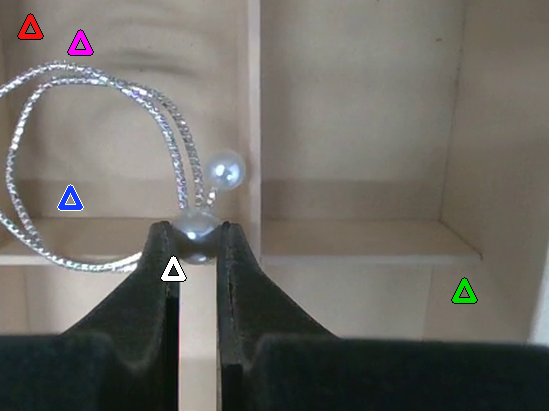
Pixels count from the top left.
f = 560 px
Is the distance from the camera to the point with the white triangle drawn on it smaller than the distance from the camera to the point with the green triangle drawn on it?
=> Yes.
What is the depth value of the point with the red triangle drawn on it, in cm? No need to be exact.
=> 16 cm.
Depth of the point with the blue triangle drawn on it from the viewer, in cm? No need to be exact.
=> 18 cm.
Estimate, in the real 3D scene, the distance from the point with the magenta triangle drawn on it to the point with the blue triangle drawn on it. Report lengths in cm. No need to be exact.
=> 5 cm.
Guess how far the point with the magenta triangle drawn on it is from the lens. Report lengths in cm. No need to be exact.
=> 16 cm.
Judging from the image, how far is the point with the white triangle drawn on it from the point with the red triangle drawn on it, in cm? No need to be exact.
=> 10 cm.
